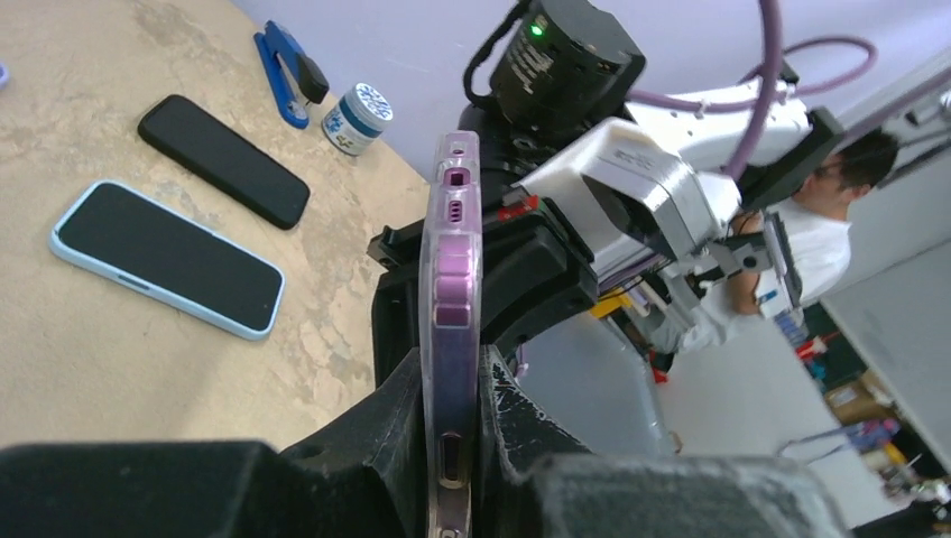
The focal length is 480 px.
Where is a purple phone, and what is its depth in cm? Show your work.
Position in the image: (450, 257)
Endpoints: (421, 333), (479, 335)
Apparent size = √((479 - 421)² + (335 - 333)²) = 58 px
Physical size ≈ 1.1 cm
Distance from the camera = focal length × physical size / apparent size = 480 × 1.1 / 58 = 9.1 cm
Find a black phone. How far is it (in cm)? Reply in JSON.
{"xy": [179, 129], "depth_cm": 42.3}
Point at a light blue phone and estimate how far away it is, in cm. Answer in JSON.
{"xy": [120, 235], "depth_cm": 33.0}
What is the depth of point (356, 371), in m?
0.44
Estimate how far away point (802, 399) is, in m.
2.31
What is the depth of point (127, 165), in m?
0.38
